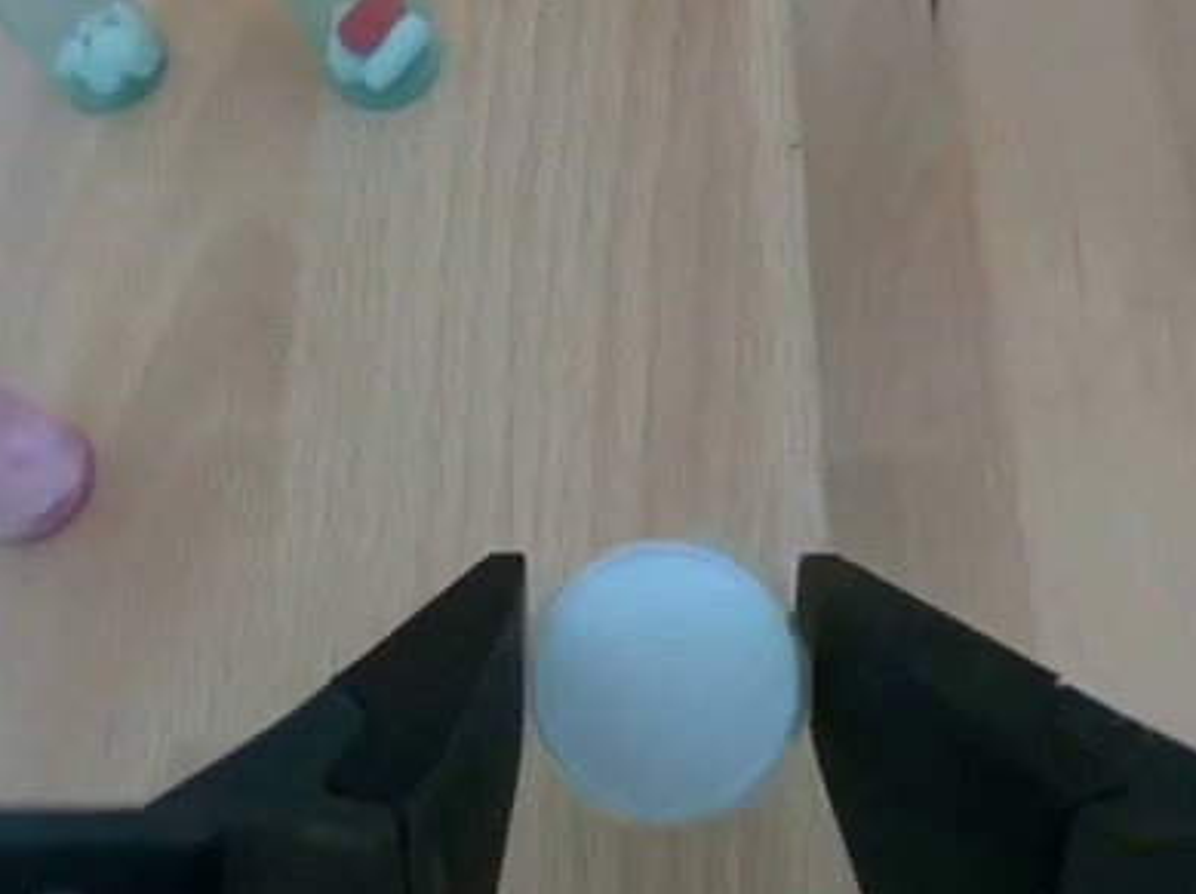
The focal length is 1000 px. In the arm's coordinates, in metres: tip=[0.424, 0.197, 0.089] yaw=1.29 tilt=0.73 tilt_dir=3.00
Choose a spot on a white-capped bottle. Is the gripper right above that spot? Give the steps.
White-capped bottle: at (668, 680)
Spot straight below the gripper: (687, 590)
Error right in the image ≈ -0.002 m
Error up in the image ≈ -0.011 m
Image right, in the arm's axes = (cos(yaw), sin(yaw)) = (cos(1.29), sin(1.29)) = (0.277, 0.961)
Image up, in the arm's axes = (-sin(yaw), cos(yaw)) = (-0.961, 0.277)
Move = error right × image right + error up × image up = -0.002 × (0.277, 0.961) + (-0.011) × (-0.961, 0.277) = (0.010, -0.005) m
Goal = tip + move = (0.424, 0.197) + (0.010, -0.005) = (0.434, 0.192) m
Length of the move = √(0.010² + (-0.005)²) = 0.011 m
Lined up (within 0.02 m)? 0.011 < 0.02, so yes
